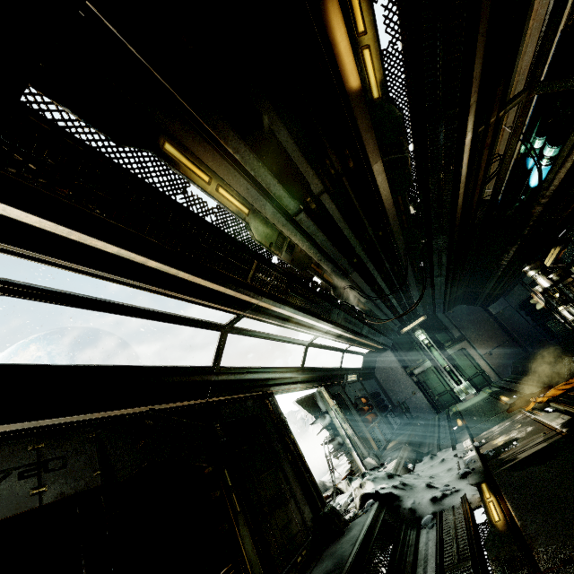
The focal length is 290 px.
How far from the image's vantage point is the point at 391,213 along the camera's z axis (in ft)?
19.1

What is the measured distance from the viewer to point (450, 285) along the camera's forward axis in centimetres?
1087

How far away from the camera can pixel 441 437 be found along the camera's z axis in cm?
979

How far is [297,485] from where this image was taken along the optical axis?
5312 millimetres

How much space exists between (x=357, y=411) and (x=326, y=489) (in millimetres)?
3939

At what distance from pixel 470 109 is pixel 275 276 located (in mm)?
3366

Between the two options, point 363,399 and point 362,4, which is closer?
point 362,4

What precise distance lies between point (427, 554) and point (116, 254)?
5414mm

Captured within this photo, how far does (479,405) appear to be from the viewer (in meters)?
11.3

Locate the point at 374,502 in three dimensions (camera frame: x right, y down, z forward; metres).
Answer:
(1.66, 4.10, 5.46)

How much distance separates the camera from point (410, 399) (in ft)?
52.1

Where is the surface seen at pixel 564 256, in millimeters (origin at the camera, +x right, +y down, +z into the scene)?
(8183, -886, 8461)

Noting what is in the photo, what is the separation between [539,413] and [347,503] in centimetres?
484

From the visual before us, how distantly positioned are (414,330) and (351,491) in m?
10.8

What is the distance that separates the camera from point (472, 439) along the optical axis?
7652mm

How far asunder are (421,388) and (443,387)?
1073 millimetres

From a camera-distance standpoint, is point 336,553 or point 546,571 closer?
point 546,571

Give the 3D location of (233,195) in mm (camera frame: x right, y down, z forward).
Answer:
(-661, -1128, 3557)

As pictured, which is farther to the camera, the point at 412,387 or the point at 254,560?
the point at 412,387

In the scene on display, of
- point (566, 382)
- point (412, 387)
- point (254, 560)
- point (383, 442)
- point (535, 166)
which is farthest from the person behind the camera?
point (412, 387)

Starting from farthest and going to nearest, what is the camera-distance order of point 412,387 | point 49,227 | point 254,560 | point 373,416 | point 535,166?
point 412,387
point 373,416
point 535,166
point 254,560
point 49,227

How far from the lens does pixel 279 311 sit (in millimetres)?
5426

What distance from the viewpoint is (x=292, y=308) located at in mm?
5609
